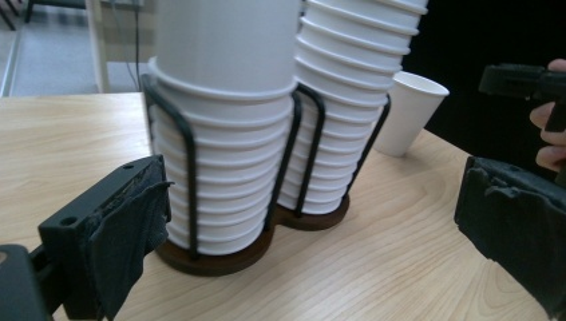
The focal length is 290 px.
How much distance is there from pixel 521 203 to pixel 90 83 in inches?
91.37

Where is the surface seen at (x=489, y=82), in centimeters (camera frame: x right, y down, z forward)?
(19.4, -7.4, 27.2)

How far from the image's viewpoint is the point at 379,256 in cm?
26.7

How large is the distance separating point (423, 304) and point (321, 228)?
102mm

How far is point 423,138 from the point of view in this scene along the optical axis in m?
0.534

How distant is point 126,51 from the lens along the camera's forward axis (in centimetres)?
140.3

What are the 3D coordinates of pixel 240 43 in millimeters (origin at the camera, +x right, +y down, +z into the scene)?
(-20, -56, 138)

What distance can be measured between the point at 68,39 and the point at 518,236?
328.2 centimetres

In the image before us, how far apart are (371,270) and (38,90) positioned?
2138 millimetres

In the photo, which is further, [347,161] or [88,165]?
[88,165]

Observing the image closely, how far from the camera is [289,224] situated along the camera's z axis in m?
0.272

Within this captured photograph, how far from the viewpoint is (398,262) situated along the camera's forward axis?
26.6 cm

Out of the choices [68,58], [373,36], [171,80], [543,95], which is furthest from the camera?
[68,58]

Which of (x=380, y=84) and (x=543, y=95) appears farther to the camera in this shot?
(x=543, y=95)

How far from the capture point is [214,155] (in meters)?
0.164

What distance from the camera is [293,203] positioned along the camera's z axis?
0.890 ft

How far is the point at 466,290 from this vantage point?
0.834ft
